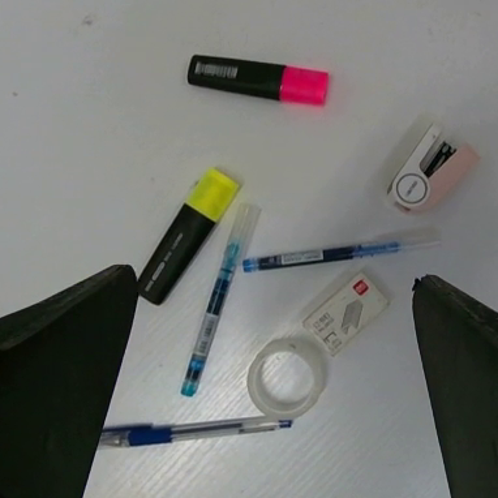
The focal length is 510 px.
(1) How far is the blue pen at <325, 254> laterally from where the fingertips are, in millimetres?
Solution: Around 28 mm right.
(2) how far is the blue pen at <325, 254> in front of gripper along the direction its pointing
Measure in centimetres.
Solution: 13.2 cm or so.
